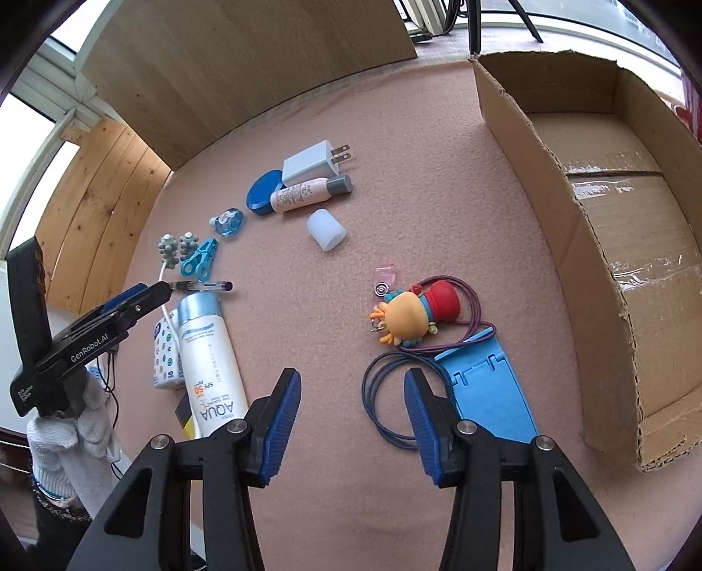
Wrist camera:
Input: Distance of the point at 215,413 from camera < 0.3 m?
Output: yes
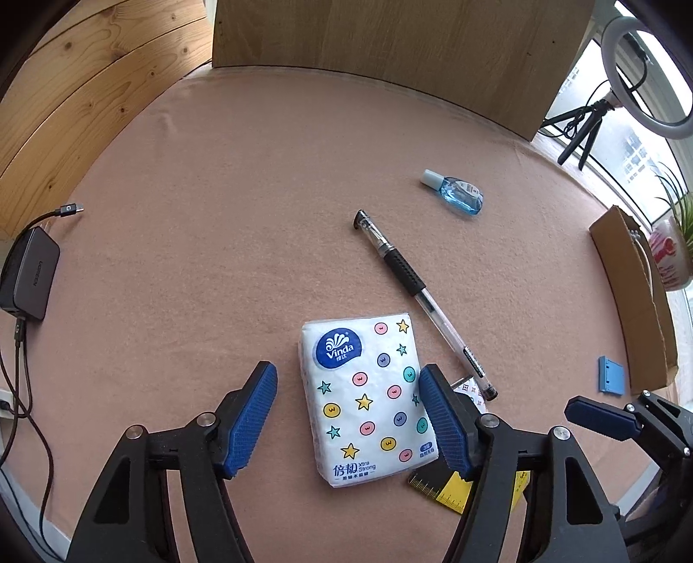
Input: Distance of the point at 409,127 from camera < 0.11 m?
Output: no
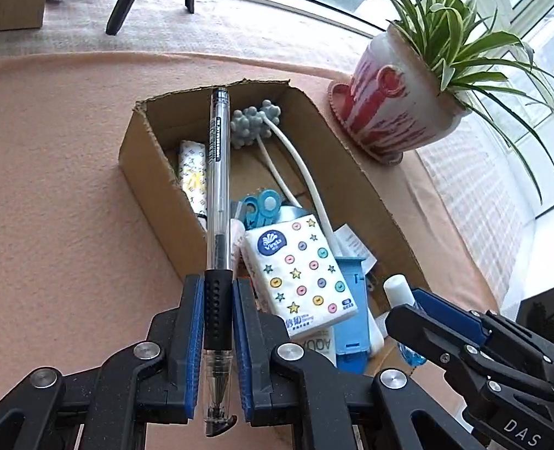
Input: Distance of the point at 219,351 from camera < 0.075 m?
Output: no
